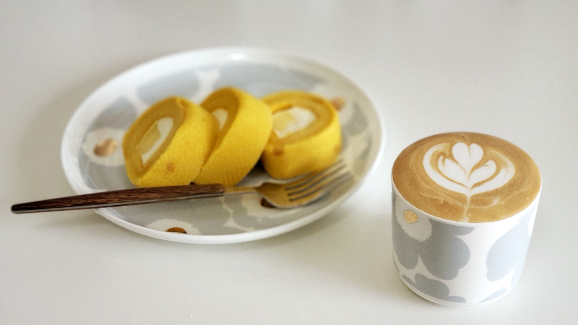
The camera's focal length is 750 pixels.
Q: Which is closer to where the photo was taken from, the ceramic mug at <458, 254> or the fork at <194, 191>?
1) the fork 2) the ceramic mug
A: 2) the ceramic mug
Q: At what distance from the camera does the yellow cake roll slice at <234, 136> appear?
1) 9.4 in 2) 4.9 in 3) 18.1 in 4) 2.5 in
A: 3) 18.1 in
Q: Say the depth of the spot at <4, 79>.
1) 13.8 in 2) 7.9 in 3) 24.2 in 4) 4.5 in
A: 3) 24.2 in
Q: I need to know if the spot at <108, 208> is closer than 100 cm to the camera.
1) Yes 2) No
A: 1) Yes
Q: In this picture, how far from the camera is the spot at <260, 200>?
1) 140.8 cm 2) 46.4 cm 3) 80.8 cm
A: 2) 46.4 cm
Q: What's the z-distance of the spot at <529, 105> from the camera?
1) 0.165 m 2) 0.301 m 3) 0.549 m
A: 3) 0.549 m
